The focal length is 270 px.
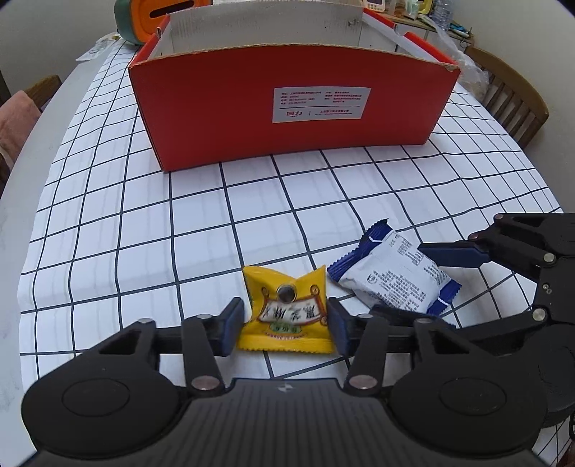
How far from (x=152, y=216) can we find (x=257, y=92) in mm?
128

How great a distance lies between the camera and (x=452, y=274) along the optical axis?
188mm

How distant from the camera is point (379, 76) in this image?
0.579 feet

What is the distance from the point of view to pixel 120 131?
10.24 inches

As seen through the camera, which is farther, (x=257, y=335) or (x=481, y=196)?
(x=481, y=196)

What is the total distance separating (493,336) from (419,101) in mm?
212

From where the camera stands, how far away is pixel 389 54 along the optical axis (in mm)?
157

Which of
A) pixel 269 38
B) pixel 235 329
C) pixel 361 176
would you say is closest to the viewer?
pixel 235 329

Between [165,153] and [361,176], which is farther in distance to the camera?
[361,176]

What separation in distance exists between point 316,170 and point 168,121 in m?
0.13

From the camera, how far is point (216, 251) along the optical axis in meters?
0.19

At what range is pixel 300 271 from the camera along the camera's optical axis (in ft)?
0.61

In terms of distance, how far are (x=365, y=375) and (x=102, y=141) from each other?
13.39 inches

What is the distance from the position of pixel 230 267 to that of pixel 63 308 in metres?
0.15

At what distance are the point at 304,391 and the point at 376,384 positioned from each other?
0.059 feet

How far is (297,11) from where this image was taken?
27.3 cm

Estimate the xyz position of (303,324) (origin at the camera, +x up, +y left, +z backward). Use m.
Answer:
(-0.048, -0.010, -0.144)

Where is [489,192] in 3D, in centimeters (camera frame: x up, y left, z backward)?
(5.4, -23.6, -24.1)

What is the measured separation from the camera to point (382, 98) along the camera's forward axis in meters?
0.20

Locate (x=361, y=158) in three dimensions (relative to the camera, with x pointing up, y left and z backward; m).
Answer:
(0.079, -0.075, -0.247)

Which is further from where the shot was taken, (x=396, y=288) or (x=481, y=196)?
(x=481, y=196)

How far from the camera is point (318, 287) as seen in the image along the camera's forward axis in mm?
147

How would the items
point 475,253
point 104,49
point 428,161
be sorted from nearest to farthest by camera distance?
point 475,253, point 428,161, point 104,49
